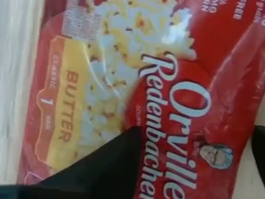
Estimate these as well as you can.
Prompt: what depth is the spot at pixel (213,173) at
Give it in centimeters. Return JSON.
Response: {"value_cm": 9.7}

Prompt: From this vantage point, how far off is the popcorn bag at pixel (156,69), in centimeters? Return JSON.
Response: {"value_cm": 9.9}

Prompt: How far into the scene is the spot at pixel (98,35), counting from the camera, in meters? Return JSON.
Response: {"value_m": 0.111}

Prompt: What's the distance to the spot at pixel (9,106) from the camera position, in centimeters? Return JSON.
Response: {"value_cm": 14.8}

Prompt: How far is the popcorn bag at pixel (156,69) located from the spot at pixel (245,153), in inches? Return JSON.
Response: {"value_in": 2.2}

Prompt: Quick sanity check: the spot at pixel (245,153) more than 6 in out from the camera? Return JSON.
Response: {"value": false}

